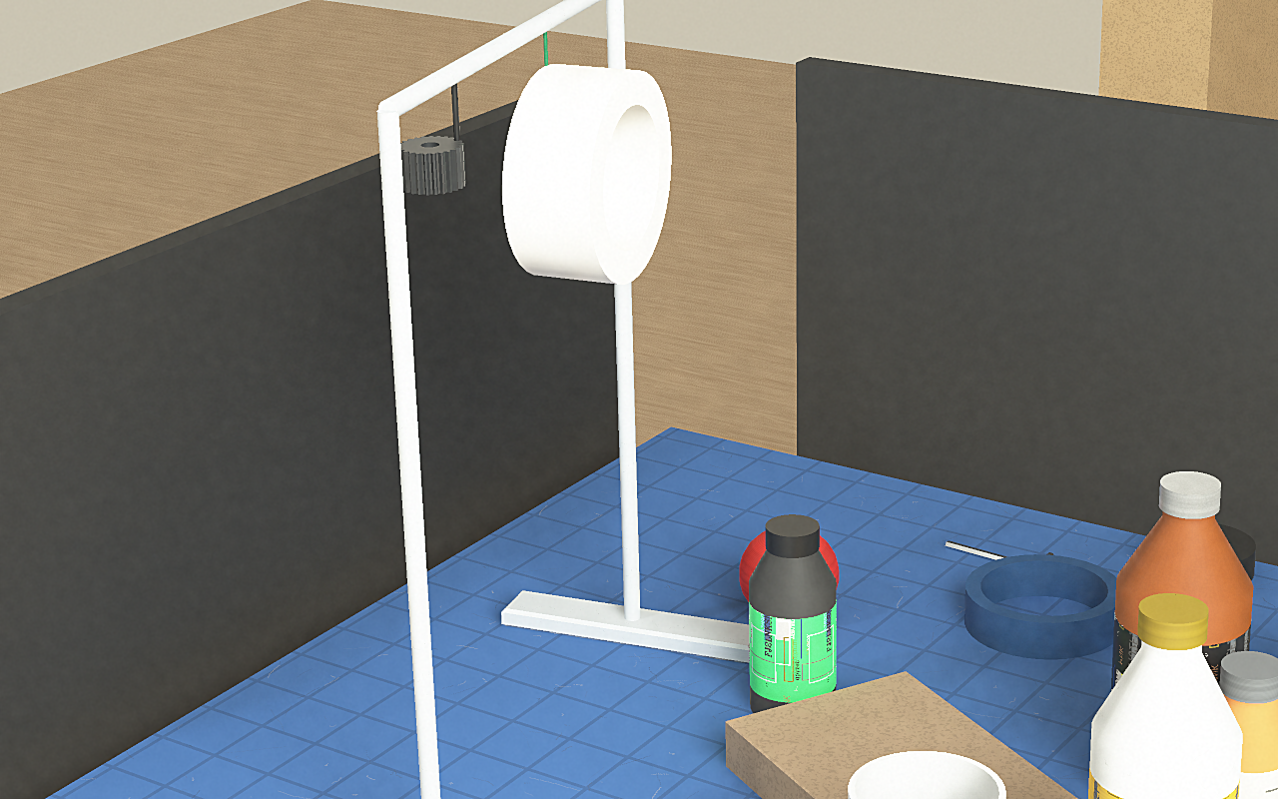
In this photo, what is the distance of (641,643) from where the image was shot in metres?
1.53

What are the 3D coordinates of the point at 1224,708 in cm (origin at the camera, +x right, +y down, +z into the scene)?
(25.7, 13.6, 112.3)

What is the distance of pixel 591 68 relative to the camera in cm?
131.8

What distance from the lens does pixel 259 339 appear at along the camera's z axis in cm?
152.3

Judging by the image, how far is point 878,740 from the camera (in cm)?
136.0

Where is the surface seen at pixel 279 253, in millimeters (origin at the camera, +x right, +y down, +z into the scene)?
(-214, -87, 1523)

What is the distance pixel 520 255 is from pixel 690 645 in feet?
1.02

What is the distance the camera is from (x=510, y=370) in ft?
5.73

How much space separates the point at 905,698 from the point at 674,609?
21.7 cm

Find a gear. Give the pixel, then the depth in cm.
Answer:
(432, 165), 121.5 cm

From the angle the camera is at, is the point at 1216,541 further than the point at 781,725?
No

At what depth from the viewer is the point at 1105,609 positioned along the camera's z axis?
1.51 metres

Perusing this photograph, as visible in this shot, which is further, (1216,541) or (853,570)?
(853,570)

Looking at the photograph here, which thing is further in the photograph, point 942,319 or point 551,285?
point 942,319

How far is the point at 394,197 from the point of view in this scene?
1172 millimetres

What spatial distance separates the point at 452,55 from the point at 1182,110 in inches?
204.75

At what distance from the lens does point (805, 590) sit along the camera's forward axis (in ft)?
4.62
